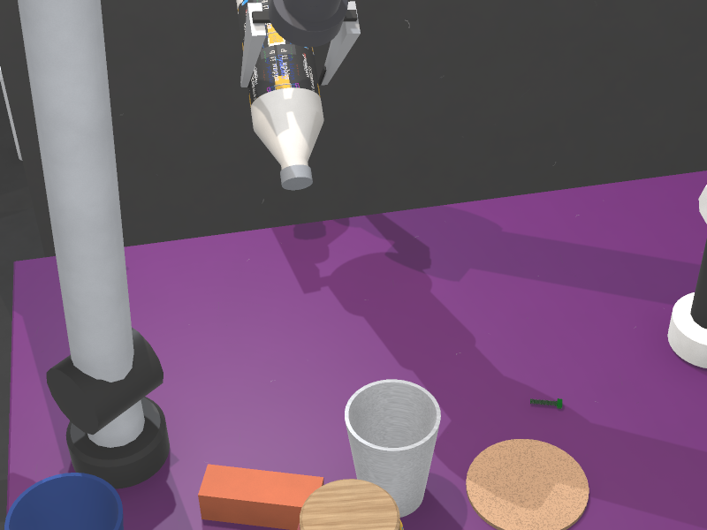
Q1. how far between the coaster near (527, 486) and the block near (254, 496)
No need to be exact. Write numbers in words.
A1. Nine inches

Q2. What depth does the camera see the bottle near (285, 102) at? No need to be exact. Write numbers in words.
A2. Forty-six inches

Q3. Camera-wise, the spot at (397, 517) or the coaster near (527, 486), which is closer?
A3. The spot at (397, 517)

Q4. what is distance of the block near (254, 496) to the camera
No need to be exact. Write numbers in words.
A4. Thirty-eight inches

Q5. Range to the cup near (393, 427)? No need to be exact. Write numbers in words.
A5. Thirty-nine inches

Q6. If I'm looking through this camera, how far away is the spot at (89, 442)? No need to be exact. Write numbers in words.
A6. Thirty-nine inches

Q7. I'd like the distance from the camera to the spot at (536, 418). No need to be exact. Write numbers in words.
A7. Forty-one inches

